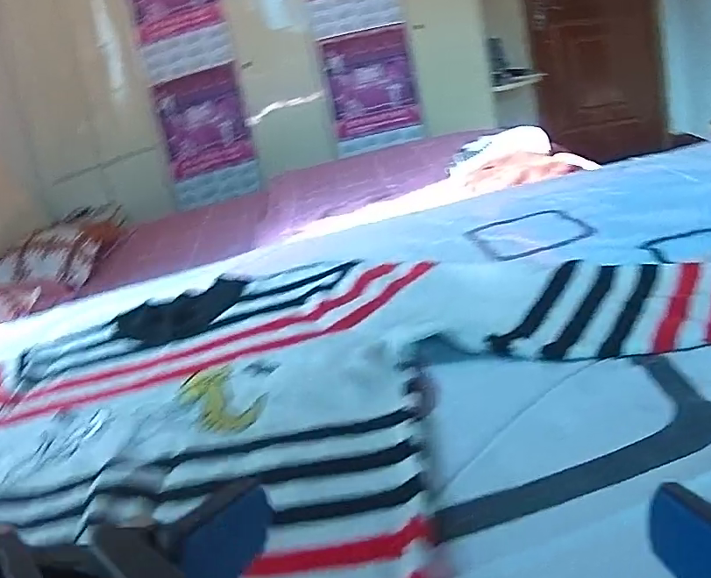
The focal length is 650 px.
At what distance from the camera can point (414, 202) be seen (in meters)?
1.634

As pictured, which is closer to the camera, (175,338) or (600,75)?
(175,338)

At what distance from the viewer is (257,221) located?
202.3 centimetres

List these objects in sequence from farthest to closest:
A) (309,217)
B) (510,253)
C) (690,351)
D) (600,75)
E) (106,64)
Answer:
(600,75), (106,64), (309,217), (510,253), (690,351)

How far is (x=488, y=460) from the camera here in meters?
0.353

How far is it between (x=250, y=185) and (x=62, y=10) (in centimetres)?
121.4

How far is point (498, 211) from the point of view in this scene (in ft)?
2.360

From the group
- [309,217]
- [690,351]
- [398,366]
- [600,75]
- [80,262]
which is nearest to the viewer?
[690,351]

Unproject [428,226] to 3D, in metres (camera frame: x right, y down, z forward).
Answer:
(0.081, -0.070, 0.730)

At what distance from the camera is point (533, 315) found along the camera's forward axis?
48.9 centimetres

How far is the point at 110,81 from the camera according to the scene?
2.660 m

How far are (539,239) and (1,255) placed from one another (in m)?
2.161

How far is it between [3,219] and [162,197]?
0.803 metres

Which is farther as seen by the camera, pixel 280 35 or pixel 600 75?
pixel 600 75

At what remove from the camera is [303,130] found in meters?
2.855

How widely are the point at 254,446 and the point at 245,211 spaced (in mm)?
1822

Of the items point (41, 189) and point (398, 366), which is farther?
point (41, 189)

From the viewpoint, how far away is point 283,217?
1847 mm

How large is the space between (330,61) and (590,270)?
2457mm

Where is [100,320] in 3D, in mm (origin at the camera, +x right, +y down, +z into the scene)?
(-295, 32, 712)

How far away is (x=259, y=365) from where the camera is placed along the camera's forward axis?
20.31 inches

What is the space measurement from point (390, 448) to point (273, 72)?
103.30 inches

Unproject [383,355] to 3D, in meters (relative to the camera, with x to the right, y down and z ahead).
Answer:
(0.020, 0.048, 0.472)
